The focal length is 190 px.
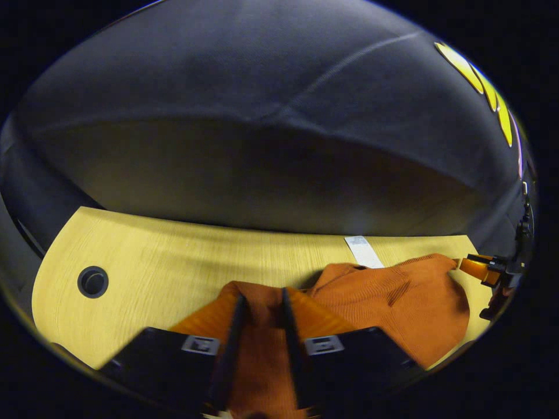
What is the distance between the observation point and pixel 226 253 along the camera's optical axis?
19.7cm

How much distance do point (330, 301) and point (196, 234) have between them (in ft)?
0.564

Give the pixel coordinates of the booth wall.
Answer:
[258,87]

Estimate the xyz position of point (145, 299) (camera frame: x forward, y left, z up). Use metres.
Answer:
(0.125, 0.129, -0.099)

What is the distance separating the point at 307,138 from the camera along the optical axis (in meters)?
0.130

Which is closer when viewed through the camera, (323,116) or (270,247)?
(323,116)

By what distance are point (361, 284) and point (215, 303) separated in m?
0.146

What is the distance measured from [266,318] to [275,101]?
180 mm

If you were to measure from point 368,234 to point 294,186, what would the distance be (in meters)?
0.170

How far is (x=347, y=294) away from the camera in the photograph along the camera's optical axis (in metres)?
0.159

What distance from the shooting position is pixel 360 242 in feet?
0.826

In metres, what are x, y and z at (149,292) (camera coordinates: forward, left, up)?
(0.133, 0.126, -0.092)

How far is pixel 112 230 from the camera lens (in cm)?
17.2

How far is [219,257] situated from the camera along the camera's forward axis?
190 millimetres

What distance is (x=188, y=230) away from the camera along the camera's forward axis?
0.208 metres

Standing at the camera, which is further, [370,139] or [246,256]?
[246,256]

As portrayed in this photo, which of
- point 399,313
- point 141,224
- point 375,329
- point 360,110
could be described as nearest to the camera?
point 375,329

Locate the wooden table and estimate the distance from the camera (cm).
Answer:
(176, 256), 17.7 cm

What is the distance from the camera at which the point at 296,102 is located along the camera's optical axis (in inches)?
4.40
